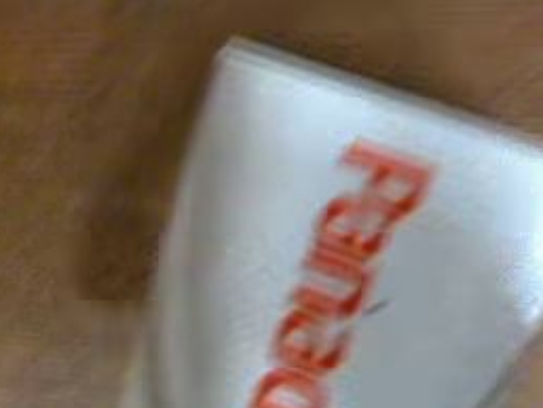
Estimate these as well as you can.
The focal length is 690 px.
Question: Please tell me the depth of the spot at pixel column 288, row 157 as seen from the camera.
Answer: It's about 108mm away.

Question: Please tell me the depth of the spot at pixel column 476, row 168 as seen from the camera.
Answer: It's about 104mm away.

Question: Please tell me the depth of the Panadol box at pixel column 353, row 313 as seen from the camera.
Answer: It's about 107mm away.

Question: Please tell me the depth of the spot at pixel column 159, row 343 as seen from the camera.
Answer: It's about 117mm away.

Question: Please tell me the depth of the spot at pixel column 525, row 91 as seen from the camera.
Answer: It's about 114mm away.

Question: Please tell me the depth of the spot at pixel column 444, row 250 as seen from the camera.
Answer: It's about 106mm away.

